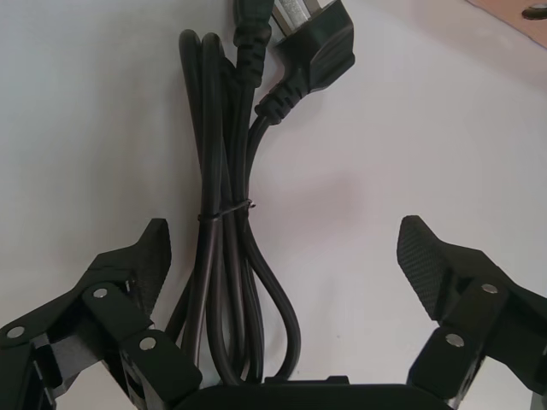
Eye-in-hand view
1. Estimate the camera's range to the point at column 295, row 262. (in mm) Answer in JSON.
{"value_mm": 197}
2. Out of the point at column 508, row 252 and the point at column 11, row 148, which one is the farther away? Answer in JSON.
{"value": "point at column 508, row 252"}
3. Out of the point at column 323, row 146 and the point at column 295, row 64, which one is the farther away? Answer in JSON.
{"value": "point at column 323, row 146"}
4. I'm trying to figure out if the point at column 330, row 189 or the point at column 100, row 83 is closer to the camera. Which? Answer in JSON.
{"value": "point at column 100, row 83"}
